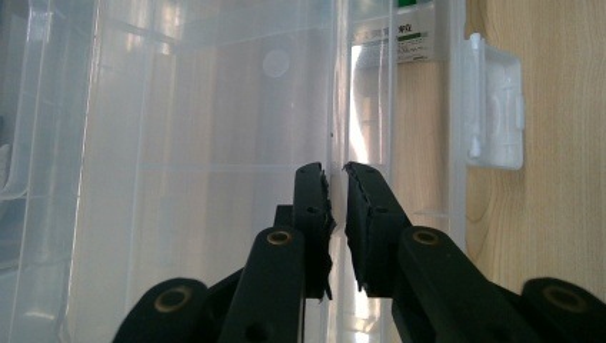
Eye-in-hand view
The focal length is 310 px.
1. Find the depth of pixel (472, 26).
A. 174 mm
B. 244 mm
B.
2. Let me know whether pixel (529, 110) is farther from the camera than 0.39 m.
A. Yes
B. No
B.
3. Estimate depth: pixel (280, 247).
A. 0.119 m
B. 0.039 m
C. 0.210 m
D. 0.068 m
D.
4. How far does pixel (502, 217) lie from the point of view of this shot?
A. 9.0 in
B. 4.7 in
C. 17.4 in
A.
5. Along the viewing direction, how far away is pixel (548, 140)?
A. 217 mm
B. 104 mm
A.
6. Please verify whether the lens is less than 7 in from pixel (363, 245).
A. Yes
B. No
A.
